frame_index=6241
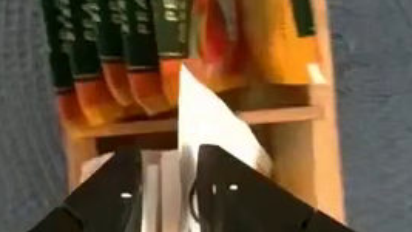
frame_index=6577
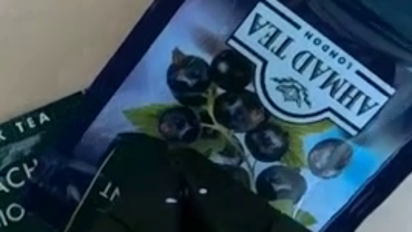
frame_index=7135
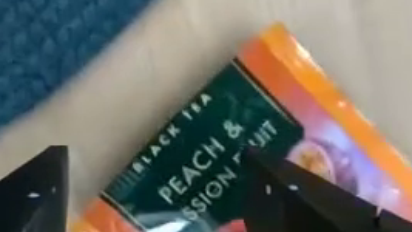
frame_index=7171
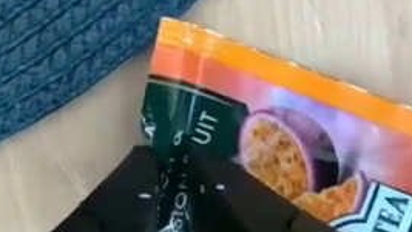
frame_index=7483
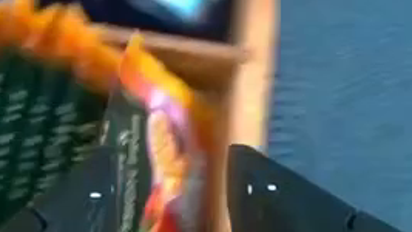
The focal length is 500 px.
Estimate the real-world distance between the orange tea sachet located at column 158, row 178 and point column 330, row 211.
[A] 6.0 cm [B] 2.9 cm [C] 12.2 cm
[A]
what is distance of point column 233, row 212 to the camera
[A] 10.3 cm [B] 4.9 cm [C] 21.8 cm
[A]
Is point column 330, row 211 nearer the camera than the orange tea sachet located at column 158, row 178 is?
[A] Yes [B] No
[A]
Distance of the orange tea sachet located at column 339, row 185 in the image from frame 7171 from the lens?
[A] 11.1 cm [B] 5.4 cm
[A]
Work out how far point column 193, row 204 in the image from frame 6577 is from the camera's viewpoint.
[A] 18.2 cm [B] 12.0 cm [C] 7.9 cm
[C]
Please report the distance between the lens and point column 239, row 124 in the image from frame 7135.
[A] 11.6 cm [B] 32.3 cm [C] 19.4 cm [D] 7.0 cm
[A]
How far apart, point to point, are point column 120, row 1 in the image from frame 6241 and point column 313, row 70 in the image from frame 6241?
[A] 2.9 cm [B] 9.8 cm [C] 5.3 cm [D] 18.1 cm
[C]
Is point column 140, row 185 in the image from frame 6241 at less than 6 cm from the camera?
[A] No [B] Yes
[A]
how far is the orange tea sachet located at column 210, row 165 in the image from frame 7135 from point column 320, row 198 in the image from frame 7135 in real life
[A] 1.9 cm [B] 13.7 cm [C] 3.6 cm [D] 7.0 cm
[C]
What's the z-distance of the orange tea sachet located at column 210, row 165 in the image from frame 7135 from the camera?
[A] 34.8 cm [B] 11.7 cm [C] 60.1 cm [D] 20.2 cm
[B]
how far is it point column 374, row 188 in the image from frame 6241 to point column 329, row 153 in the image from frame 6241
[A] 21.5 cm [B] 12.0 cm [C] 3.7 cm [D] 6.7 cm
[D]
